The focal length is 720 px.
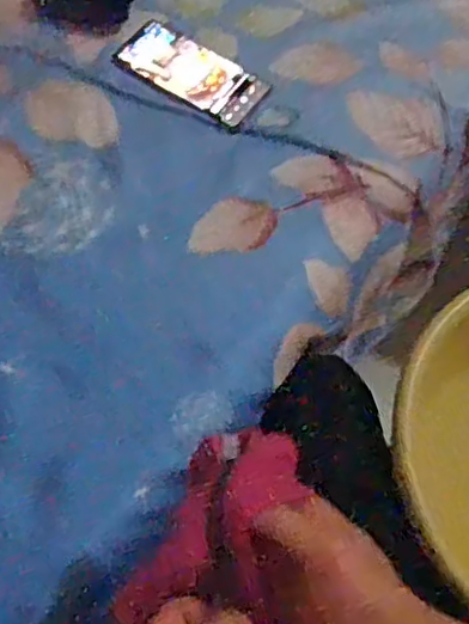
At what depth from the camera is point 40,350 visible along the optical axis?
0.613 metres

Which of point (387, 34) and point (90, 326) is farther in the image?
point (387, 34)

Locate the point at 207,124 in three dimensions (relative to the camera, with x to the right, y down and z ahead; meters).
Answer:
(-0.029, -0.190, 0.742)

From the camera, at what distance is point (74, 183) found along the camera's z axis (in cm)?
68.8

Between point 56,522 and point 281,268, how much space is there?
1.001 feet

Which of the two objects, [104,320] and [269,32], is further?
[269,32]

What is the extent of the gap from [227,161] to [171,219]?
0.089 meters

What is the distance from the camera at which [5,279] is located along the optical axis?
631 mm

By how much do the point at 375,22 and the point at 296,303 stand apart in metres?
0.364

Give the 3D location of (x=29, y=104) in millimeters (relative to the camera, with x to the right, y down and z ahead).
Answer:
(-209, -210, 727)

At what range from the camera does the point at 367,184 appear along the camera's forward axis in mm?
723

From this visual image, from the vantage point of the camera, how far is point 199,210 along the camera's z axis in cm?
69.2

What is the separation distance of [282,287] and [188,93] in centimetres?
24.1

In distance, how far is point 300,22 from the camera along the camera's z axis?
0.820 metres

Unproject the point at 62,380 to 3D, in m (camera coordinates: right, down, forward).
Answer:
(-0.147, 0.059, 0.605)

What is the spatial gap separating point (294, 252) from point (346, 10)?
32.6 centimetres

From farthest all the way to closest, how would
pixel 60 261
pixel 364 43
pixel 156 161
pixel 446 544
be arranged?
pixel 364 43 > pixel 156 161 > pixel 60 261 > pixel 446 544

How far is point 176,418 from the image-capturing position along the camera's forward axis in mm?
597

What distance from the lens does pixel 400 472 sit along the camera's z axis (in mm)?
608

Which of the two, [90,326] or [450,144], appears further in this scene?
[450,144]

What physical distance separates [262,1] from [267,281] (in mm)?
352

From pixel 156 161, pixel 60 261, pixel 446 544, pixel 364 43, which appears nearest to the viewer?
pixel 446 544

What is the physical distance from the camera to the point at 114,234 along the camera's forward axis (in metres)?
0.669
